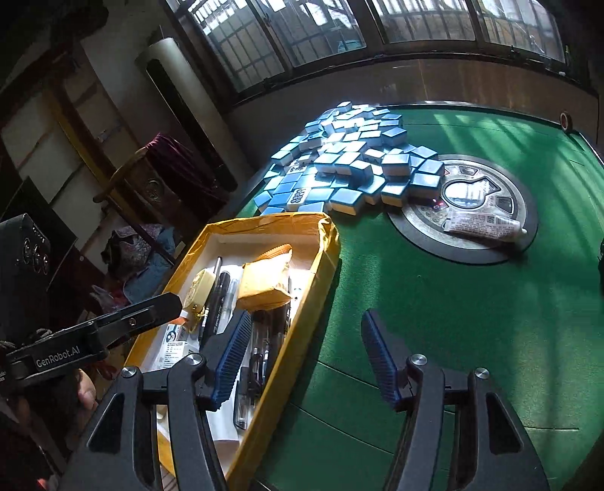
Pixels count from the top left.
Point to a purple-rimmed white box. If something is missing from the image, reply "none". none
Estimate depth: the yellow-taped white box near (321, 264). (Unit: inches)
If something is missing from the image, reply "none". 8.6 inches.
